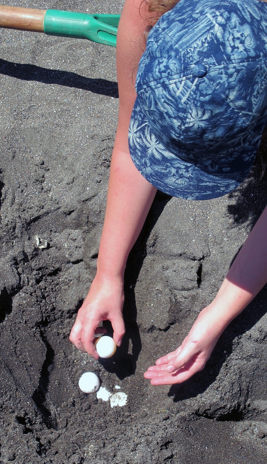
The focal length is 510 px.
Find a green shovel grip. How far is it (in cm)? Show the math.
Location: (82, 25)
Opposite edges: (43, 21), (117, 30)
Size in the image = sqrt((117 - 43)^2 + (30 - 21)^2) = 75 px
Physical size ≈ 14.0 cm
Distance = focal length * physical size / size in the image = 510 * 14.0 / 75 = 95.2 cm
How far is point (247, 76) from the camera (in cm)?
55.7
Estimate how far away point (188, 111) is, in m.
0.576
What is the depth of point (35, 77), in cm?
101.4
